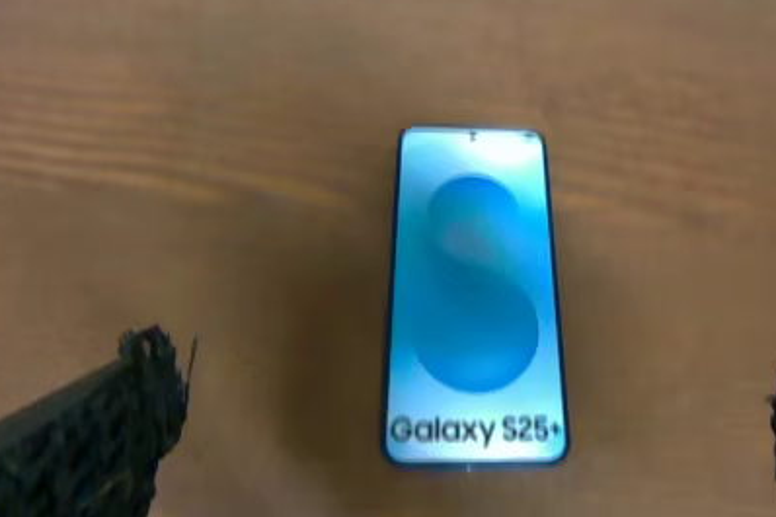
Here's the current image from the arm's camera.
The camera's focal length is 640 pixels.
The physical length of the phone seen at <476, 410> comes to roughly 15.4 cm.
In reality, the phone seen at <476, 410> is 7.4 cm wide.
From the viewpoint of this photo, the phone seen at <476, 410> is 25.3 cm away.
